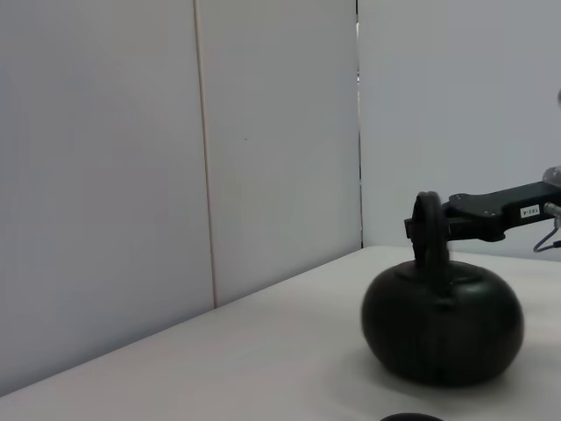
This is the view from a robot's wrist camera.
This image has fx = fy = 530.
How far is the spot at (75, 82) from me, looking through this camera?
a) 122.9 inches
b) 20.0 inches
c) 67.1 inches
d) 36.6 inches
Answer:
b
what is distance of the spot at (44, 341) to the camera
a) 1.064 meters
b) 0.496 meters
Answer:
b
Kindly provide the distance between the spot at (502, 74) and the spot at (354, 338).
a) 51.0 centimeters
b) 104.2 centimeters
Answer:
a
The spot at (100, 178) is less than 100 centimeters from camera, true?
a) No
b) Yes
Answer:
b
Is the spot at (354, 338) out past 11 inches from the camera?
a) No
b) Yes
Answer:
b
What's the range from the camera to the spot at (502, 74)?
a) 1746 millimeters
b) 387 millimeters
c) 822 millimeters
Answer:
c
